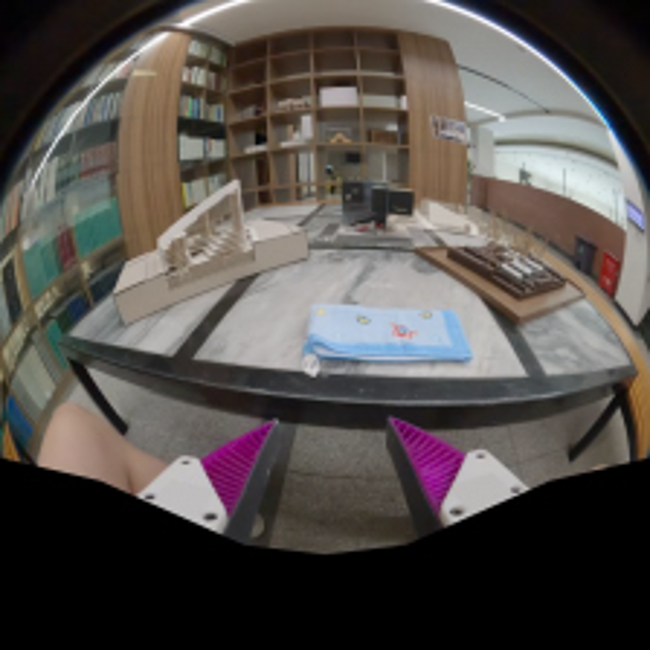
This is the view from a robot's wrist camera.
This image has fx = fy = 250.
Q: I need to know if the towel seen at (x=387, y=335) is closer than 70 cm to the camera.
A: yes
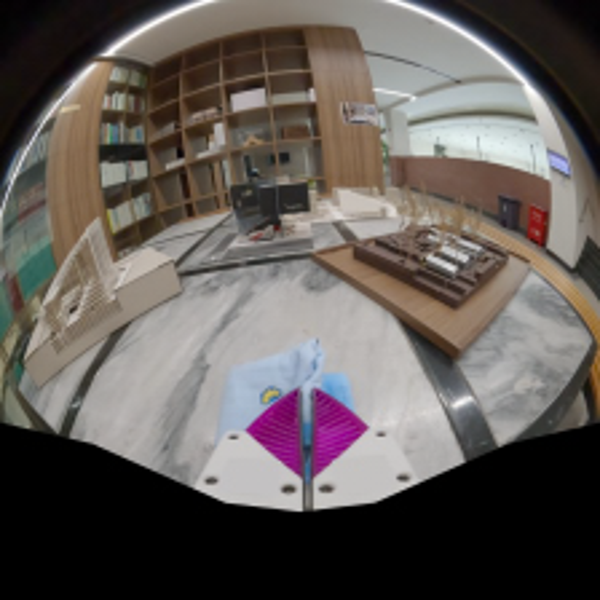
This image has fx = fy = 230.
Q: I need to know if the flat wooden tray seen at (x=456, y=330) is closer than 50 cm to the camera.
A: yes
